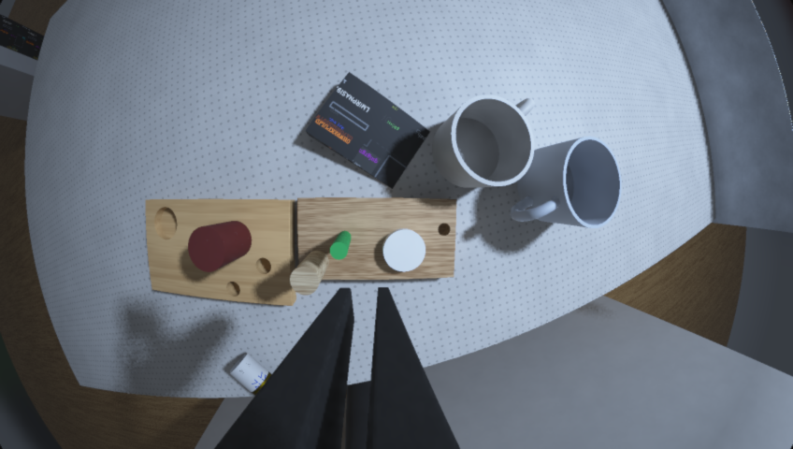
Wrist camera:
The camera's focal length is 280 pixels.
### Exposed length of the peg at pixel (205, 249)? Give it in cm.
approximately 6 cm

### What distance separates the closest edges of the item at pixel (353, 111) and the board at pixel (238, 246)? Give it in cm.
approximately 6 cm

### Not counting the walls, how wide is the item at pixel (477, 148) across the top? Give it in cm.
approximately 7 cm

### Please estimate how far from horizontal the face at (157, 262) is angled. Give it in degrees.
approximately 0°

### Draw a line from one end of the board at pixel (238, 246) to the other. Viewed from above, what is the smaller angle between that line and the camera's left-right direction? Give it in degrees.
approximately 2°

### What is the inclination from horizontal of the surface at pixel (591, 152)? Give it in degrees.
approximately 90°

